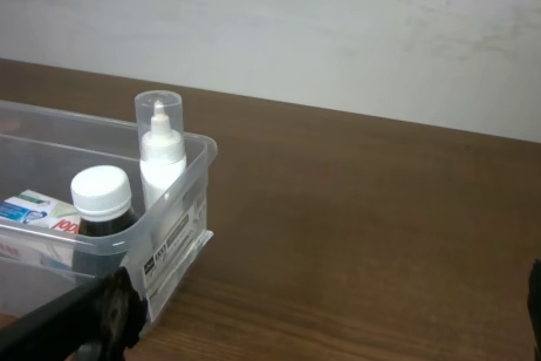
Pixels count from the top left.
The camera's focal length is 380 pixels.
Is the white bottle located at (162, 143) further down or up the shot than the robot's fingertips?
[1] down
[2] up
[2]
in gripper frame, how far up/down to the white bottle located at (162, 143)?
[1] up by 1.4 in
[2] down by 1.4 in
[2]
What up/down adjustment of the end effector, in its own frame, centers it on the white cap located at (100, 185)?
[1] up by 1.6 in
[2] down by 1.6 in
[2]
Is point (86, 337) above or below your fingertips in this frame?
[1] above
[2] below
[2]
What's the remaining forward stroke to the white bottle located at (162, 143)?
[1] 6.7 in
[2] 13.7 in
[1]
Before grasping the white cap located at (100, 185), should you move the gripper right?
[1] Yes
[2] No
[2]
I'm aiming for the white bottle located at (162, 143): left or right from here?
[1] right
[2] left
[2]
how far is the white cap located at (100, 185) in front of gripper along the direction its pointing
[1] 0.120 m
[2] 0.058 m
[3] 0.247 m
[1]
